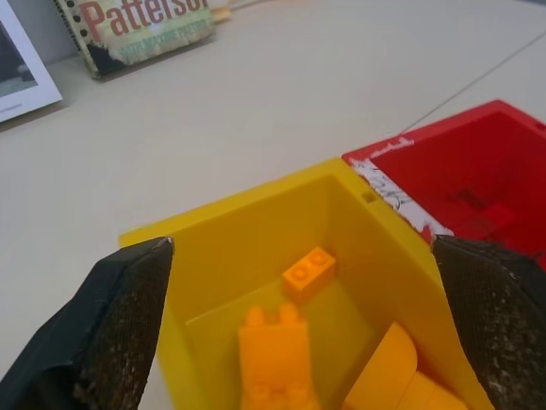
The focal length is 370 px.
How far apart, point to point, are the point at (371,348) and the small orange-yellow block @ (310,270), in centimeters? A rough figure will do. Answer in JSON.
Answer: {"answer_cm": 5}
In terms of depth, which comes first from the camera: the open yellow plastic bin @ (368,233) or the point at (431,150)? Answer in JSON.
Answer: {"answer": "open yellow plastic bin @ (368,233)"}
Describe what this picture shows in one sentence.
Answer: Two dark gripper fingers reach over a yellow bin holding orange toy blocks, with a red bin beside it and a book in the background on a pale surface.
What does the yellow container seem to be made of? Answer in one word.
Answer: plastic
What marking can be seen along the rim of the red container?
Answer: white torn, patchy residue
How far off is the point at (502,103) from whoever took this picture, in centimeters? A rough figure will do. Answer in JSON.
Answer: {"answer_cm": 23}
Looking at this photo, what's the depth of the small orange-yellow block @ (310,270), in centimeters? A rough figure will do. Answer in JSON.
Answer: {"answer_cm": 21}
